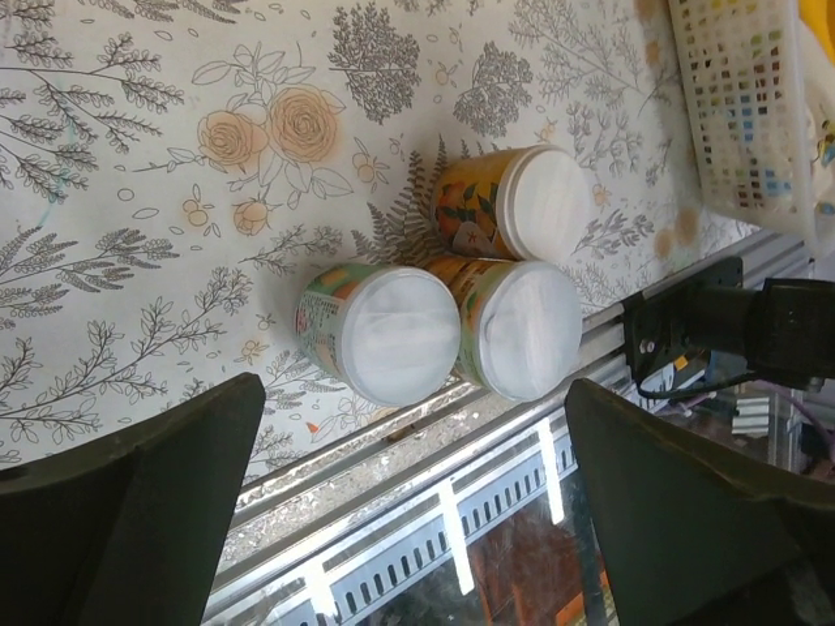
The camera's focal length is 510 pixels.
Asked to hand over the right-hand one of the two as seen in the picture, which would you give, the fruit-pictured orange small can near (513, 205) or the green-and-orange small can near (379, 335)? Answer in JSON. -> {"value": "the fruit-pictured orange small can"}
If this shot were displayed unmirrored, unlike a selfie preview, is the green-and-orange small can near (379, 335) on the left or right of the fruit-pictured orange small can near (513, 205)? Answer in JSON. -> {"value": "left"}
